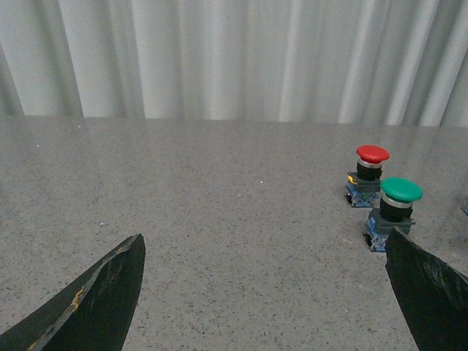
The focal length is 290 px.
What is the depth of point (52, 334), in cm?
5.9
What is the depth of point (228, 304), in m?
0.25
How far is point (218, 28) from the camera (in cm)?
59.1
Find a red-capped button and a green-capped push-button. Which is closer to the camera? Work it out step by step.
Red-capped button: pixel (373, 153), depth ≈ 35.4 cm
Green-capped push-button: pixel (400, 189), depth ≈ 28.2 cm
Compare the depths: 28.2 < 35.4
Answer: green-capped push-button
